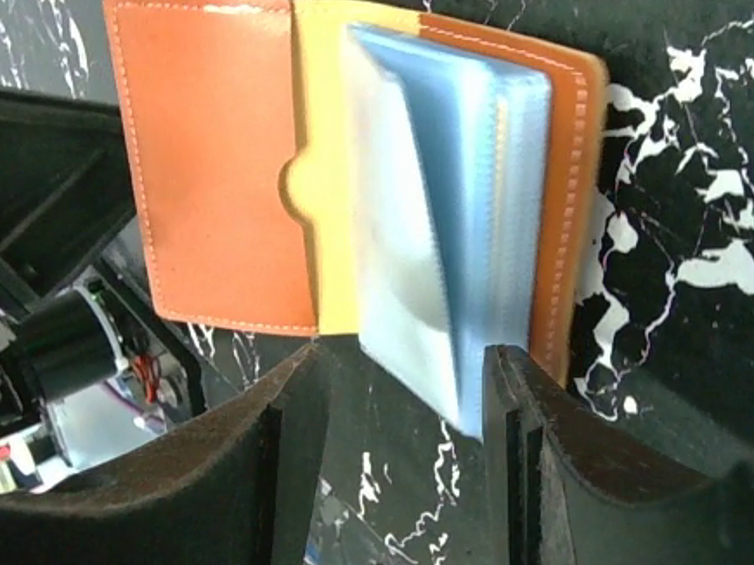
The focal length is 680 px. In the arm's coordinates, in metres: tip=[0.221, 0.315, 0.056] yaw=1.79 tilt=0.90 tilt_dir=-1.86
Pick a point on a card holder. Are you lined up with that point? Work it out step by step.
Card holder: pixel (214, 170)
Where the gripper would land, going straight down: (446, 335)
Gap right in the image ≈ -0.089 m
Gap up in the image ≈ 0.019 m
Image right, in the arm's axes = (cos(yaw), sin(yaw)) = (cos(1.79), sin(1.79)) = (-0.217, 0.976)
Image up, in the arm's axes = (-sin(yaw), cos(yaw)) = (-0.976, -0.217)
Move = gap right · image right + gap up · image up = -0.089 · (-0.217, 0.976) + 0.019 · (-0.976, -0.217) = (0.001, -0.091) m
New position = tip + move = (0.221, 0.315) + (0.001, -0.091) = (0.222, 0.224) m
Length of the move = √(0.001² + (-0.091)²) = 0.091 m
Lined up (within 0.02 m)? 0.091 ≥ 0.02, so no
